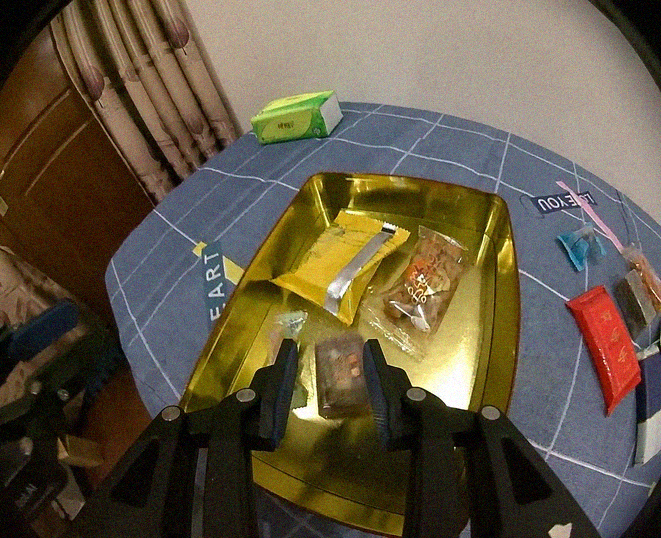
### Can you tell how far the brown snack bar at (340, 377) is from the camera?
143 mm

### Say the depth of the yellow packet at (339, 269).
186 mm

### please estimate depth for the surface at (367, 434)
141 mm

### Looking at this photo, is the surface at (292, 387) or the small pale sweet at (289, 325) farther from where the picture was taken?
the small pale sweet at (289, 325)

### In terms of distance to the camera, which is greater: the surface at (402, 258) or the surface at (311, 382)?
the surface at (402, 258)

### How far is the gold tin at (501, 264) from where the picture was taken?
158 mm

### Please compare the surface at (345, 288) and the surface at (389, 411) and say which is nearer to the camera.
the surface at (389, 411)

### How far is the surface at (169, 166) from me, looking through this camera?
672 mm

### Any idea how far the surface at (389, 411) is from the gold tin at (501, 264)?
151 mm

